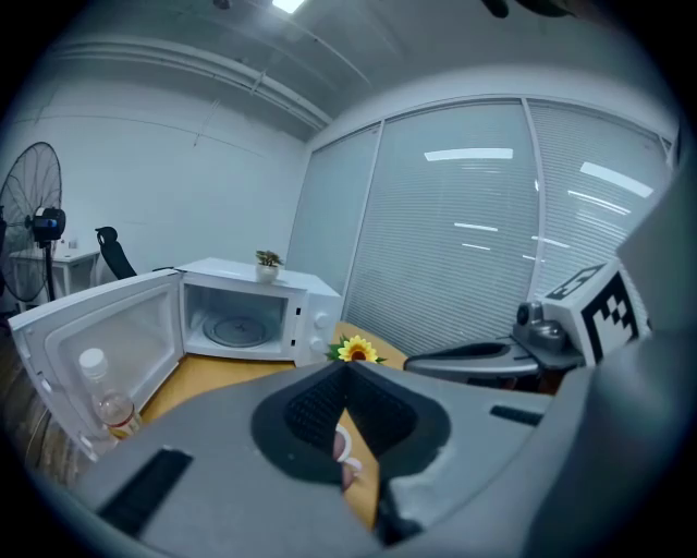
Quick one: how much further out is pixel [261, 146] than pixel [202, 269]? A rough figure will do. About 1259mm.
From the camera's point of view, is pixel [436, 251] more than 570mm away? Yes.
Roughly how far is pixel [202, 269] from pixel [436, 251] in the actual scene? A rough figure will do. About 1023mm.
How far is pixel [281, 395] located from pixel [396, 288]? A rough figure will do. About 1001mm.
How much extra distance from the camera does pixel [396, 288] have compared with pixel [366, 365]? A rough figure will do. About 906mm.
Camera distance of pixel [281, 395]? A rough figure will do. About 61mm.
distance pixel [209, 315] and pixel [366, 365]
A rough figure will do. About 667mm.
